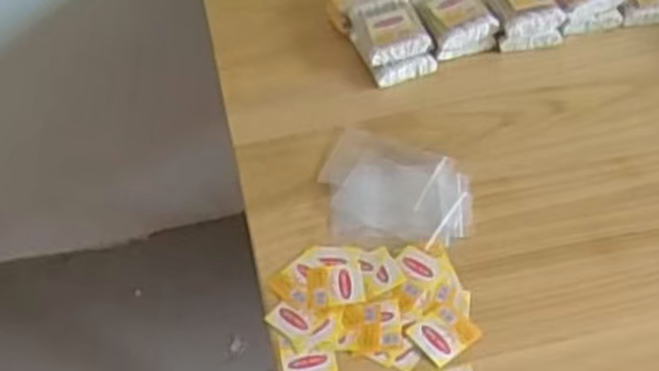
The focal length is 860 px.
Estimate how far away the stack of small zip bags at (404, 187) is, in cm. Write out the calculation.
Opposite edges: (318, 181), (469, 181)
Actual size ≈ 12.5 cm
Size in the image = 469 - 318 = 151 px
Distance = focal length * actual size / size in the image = 860 * 12.5 / 151 = 71.2 cm
